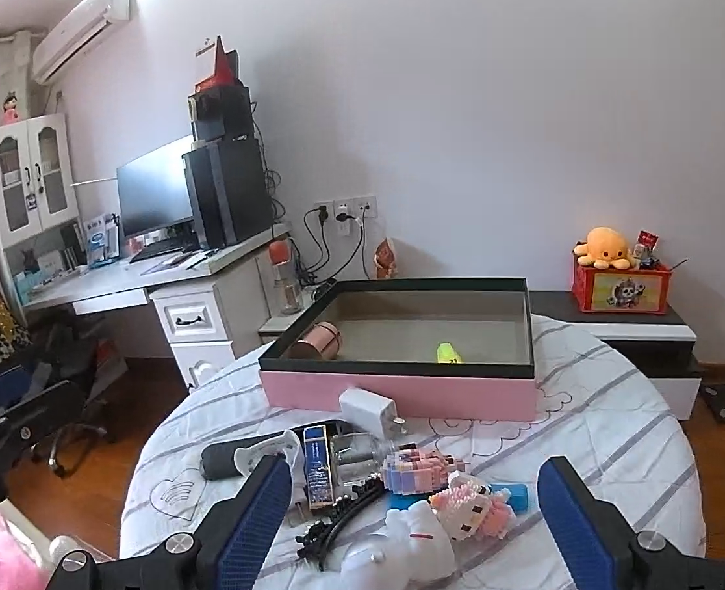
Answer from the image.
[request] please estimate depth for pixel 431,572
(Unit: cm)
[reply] Close to 19.8 centimetres.
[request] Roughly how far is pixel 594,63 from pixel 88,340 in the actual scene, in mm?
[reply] Straight line: 2539 millimetres.
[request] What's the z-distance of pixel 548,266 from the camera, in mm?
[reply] 1366 millimetres, roughly.
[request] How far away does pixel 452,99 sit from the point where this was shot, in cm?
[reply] 126.4 centimetres.
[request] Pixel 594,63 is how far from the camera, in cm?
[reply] 105.4 centimetres or so.
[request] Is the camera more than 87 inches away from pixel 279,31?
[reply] no
